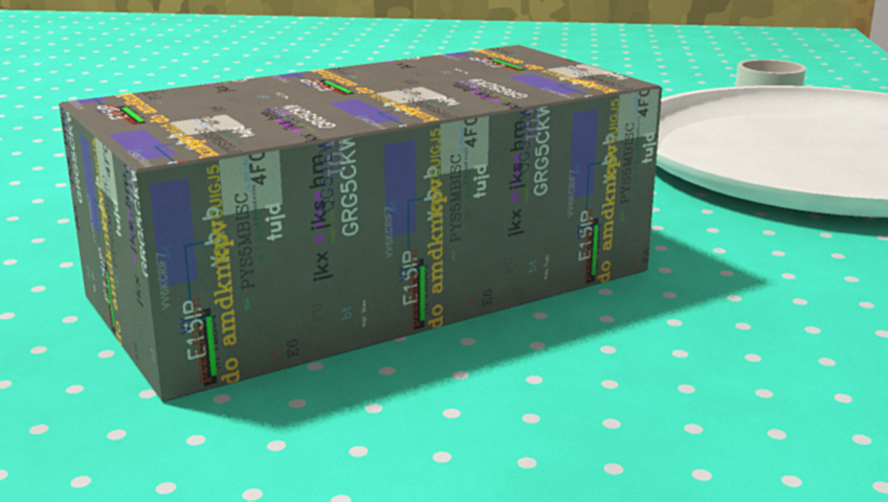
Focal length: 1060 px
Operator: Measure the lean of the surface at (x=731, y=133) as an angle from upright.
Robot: 90°.
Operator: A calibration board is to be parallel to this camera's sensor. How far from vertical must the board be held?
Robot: 22°.
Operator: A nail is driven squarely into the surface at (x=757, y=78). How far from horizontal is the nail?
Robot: 0°.
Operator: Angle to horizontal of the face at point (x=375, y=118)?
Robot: 0°.
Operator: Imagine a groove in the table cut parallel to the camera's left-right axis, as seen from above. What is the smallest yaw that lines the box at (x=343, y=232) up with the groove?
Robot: 32°.
